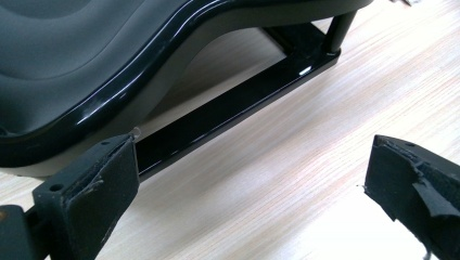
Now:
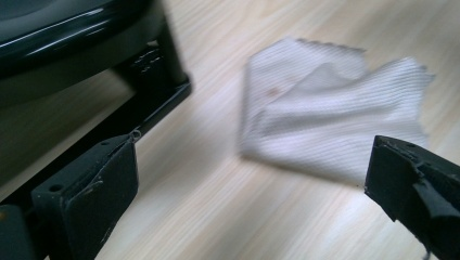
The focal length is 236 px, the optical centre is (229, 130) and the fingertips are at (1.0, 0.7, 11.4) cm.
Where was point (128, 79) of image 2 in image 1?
[280, 43]
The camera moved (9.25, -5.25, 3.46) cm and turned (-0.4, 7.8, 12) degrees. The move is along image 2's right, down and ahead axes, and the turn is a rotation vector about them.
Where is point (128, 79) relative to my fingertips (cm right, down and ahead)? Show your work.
Match in image 1: (280, 43)
Lens distortion: small
With the camera's turn undone = (280, 43) rotated by (0.4, -7.8, -12) degrees = (228, 37)
Shift in x = 228 − 128 = 100 px
Pixels from centre = 228 − 229 = -1 px
Depth = (focal length × move right − pixels from centre × move ahead) / shift = (236 × 9.25 − (-1) × 3.46) / 100 = (2183 − (-3.46)) / 100 = 2186.46 / 100 = 21.9 cm
Right of the camera = (x − centre x) × depth / focal length = (128 − 229) × 21.9 / 236 = -9.4 cm
Down from the camera = (y − centre y) × depth / focal length = (79 − 130) × 21.9 / 236 = -4.7 cm
From the fingertips = (right, down, depth) − fingertips = (-9.4, -4.7, 21.9) − (1.0, 0.7, 11.4) = (-10.4, -5.4, 10.5) cm
Between the fingers? no
